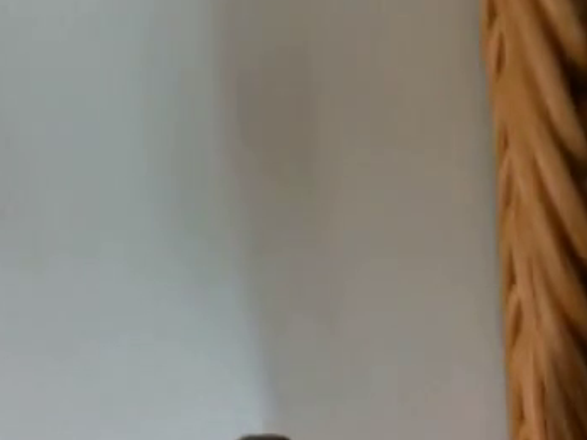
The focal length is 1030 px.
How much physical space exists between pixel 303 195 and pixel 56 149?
1.68 inches

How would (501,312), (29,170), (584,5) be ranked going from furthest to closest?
(501,312)
(29,170)
(584,5)

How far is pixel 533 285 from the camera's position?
0.463 ft

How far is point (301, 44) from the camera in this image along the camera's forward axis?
0.181 metres

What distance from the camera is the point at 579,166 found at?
0.131 meters

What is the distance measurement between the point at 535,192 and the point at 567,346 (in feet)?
0.068

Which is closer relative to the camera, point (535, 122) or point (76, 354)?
point (535, 122)

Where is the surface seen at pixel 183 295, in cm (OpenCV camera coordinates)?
(-1.9, 1.3, 17.9)

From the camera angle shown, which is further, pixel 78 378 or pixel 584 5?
pixel 78 378

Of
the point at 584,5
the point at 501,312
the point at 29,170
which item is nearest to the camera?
the point at 584,5

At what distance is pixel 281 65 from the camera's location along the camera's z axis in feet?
0.593

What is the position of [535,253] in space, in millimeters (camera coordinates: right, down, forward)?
(32, 4, 137)

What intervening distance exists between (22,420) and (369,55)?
0.283 ft

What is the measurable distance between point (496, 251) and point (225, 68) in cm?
6.1

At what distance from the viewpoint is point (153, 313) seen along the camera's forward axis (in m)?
0.178

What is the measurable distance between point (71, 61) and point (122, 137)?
0.048 feet

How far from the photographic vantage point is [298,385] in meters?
0.186

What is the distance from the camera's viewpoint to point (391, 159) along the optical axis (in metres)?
0.187

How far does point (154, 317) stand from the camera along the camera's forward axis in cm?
17.9

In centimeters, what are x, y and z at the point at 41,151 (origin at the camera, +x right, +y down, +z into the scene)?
(-4.1, -1.1, 17.2)

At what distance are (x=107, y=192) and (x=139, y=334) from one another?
0.98 inches

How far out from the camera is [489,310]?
0.194 m
